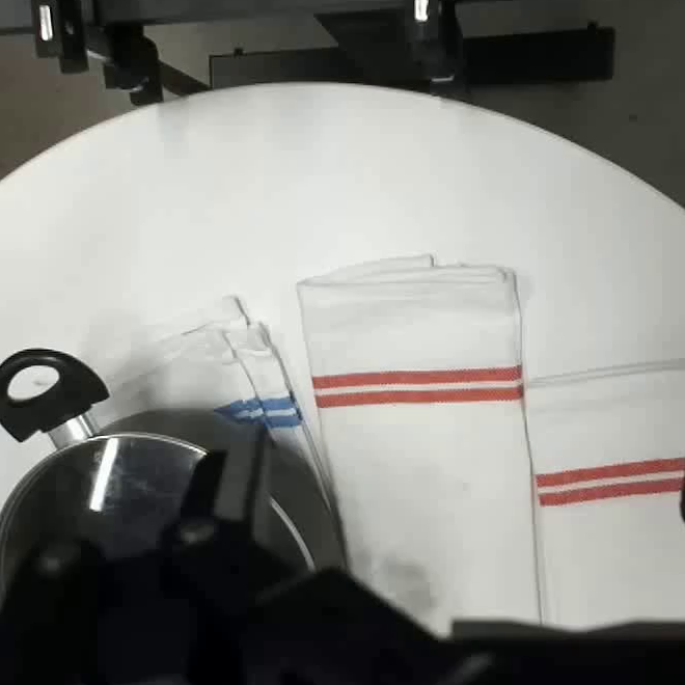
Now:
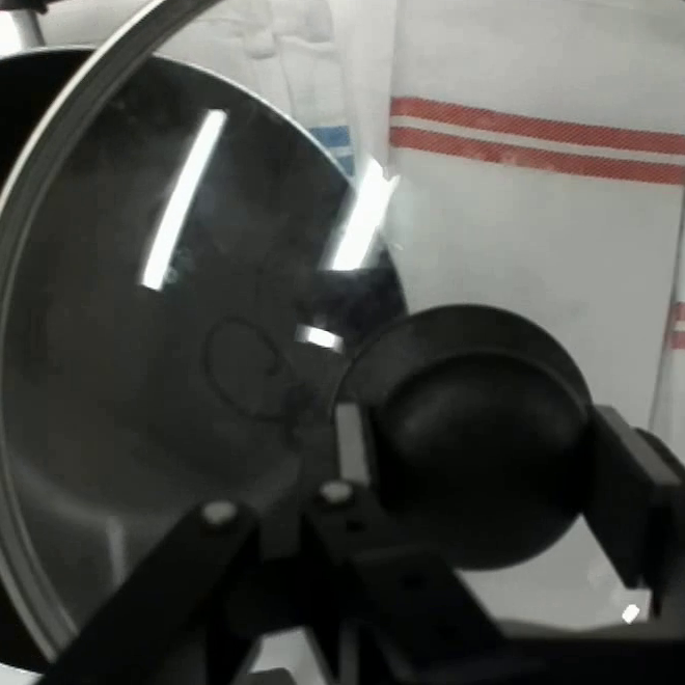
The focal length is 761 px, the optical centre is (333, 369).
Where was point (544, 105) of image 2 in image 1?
[409, 364]
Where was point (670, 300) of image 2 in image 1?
[531, 473]
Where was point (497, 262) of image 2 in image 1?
[402, 465]
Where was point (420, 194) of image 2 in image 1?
[342, 432]
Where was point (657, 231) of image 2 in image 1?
[507, 431]
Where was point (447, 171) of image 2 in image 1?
[356, 415]
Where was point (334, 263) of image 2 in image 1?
hidden
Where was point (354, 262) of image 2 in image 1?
hidden
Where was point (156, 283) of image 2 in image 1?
hidden
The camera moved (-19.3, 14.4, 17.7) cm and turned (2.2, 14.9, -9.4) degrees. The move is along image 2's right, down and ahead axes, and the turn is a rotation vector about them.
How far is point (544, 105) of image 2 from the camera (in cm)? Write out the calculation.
Match in image 1: (409, 364)
Lens distortion: small
Corrected for the turn = (409, 364) rotated by (-2.2, -14.9, 9.4) degrees = (208, 390)
Disparity in x = 208 - 544 = -336 px
Pixels from centre = 208 - 333 = -125 px
Depth = (focal length * move right - pixels from centre * move ahead) / disparity = (761 * (-19.3) - (-125) * 17.7) / (-336) = (-14687.3 - (-2212.5)) / (-336) = -12474.8 / (-336) = 37.1 cm
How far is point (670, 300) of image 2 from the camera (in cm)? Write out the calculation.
Match in image 1: (531, 473)
Lens distortion: small
Corrected for the turn = (531, 473) rotated by (-2.2, -14.9, 9.4) degrees = (309, 514)
Disparity in x = 309 - 670 = -361 px
Pixels from centre = 309 - 333 = -24 px
Depth = (focal length * move right - pixels from centre * move ahead) / disparity = (761 * (-19.3) - (-24) * 17.7) / (-361) = (-14687.3 - (-424.8)) / (-361) = -14262.5 / (-361) = 39.5 cm
